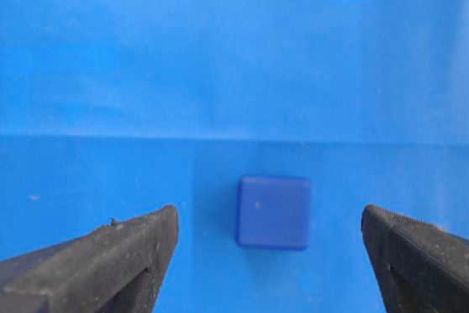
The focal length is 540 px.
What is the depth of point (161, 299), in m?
0.329
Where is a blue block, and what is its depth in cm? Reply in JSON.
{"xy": [273, 213], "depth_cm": 29.0}
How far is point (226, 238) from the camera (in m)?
0.331
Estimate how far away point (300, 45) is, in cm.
33.5
